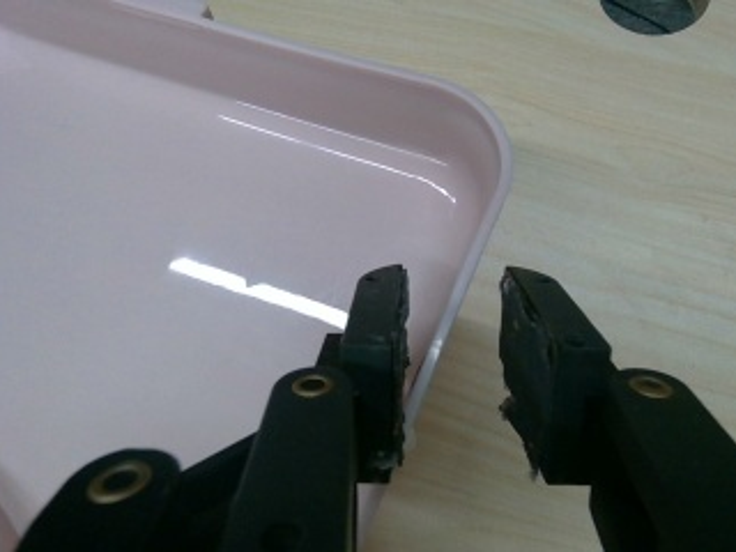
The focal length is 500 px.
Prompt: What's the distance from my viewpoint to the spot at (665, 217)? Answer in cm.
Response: ~19.5 cm

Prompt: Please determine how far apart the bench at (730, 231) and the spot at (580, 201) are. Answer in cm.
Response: ~6.0 cm

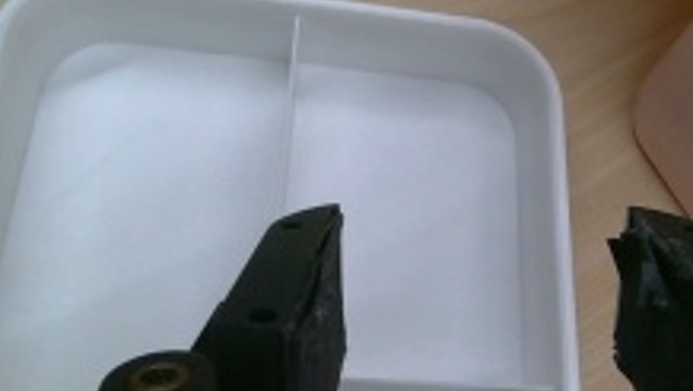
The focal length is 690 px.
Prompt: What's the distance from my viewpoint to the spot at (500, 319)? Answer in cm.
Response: ~20.1 cm

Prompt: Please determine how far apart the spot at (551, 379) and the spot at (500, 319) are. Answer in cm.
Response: ~3.0 cm

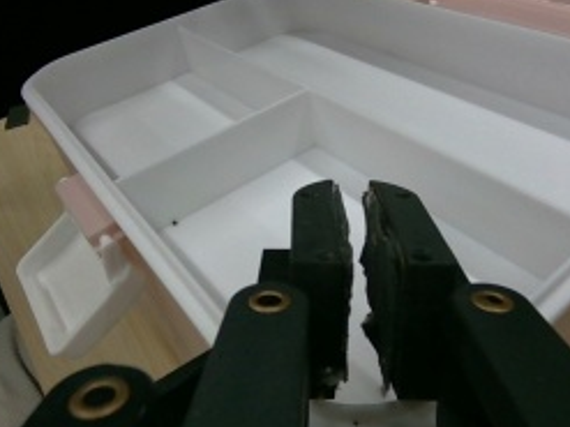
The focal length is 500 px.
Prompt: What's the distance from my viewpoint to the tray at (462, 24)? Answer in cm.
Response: ~19.7 cm

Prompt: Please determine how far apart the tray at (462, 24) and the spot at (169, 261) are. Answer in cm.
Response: ~16.2 cm

